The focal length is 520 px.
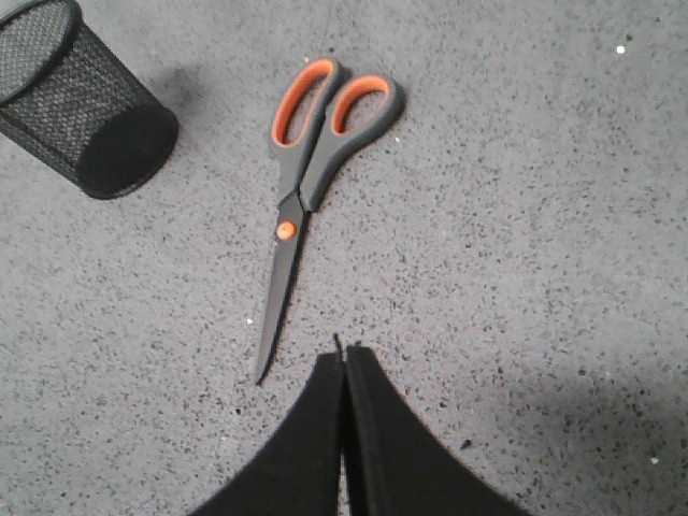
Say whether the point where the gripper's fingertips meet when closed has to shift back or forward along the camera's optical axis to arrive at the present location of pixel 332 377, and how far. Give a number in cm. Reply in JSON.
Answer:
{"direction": "back", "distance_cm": 1.9}

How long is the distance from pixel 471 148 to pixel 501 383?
122 millimetres

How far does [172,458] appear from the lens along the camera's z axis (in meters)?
0.251

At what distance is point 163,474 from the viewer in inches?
9.78

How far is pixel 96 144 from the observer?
323 mm

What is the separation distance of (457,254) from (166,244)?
0.580 ft

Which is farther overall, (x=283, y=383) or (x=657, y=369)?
(x=283, y=383)

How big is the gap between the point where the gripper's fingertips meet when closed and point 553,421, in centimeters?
12.0

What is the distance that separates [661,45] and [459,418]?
0.208 m

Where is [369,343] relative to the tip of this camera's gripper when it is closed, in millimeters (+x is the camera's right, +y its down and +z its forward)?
(9, 13, 126)

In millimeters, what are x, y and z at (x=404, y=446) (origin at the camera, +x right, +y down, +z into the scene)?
(8, 29, 76)

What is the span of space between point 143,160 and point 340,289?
0.173m

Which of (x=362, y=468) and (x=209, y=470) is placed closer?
(x=362, y=468)

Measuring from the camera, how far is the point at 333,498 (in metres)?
0.064

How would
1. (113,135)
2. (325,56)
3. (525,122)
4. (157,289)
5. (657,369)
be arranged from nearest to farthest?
(657,369)
(525,122)
(157,289)
(113,135)
(325,56)

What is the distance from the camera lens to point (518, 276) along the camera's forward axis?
233 millimetres

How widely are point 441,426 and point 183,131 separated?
0.863 feet

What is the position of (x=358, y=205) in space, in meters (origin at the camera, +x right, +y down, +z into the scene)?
(0.006, -0.022, 0.283)

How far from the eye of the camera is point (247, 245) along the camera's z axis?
0.297 m

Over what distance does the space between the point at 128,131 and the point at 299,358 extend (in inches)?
7.44

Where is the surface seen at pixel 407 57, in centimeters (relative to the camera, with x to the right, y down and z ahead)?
(3.7, -11.6, 32.4)

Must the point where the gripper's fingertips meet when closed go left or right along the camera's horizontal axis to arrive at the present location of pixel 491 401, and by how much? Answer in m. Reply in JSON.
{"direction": "right", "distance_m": 0.057}

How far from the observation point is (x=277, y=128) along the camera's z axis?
31.9 centimetres

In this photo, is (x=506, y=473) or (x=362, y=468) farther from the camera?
(x=506, y=473)

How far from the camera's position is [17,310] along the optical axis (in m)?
0.339

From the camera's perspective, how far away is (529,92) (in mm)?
278

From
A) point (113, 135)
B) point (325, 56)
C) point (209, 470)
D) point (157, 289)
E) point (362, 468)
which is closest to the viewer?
point (362, 468)
